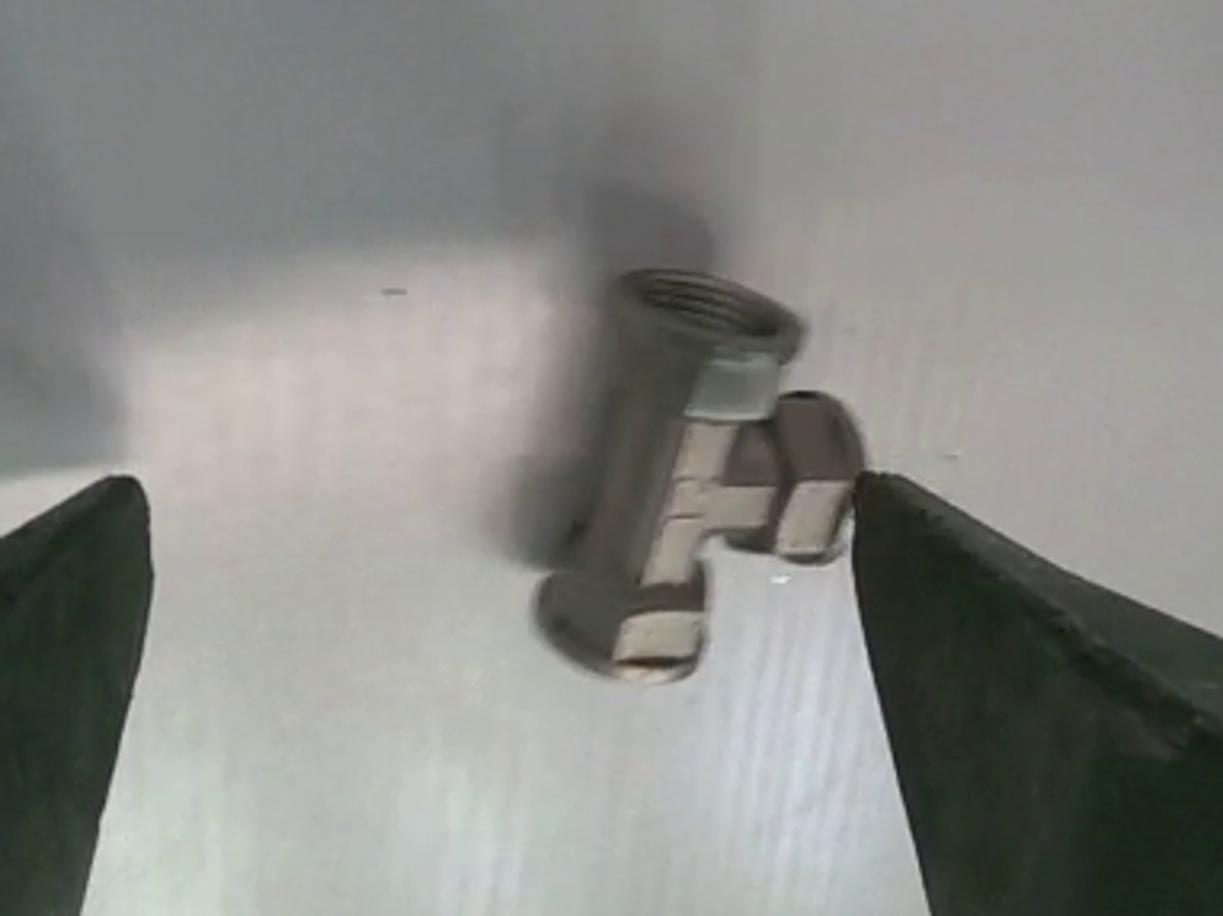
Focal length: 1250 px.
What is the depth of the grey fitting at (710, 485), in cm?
17.6
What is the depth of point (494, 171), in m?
0.159
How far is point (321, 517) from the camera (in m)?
0.172
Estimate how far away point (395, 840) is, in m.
0.205
